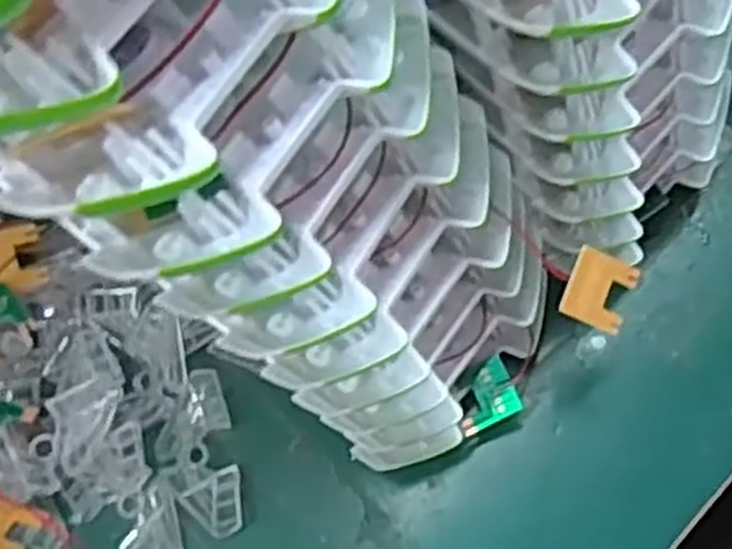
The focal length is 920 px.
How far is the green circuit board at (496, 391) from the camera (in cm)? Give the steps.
Endpoints: (462, 426), (521, 397)
Real size ≈ 2.6 cm
Size in the image = √((521 − 462)² + (426 − 397)²) = 66 px
Distance from the camera = focal length × real size / size in the image = 920 × 2.6 / 66 = 36.2 cm
